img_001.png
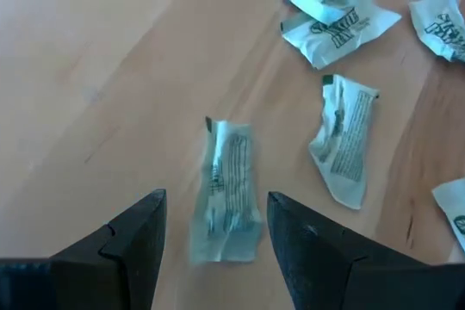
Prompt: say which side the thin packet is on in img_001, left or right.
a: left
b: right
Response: b

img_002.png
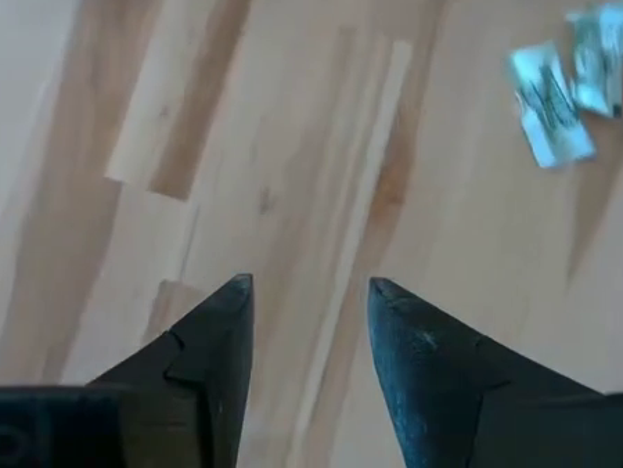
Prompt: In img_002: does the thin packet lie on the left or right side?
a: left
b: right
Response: b

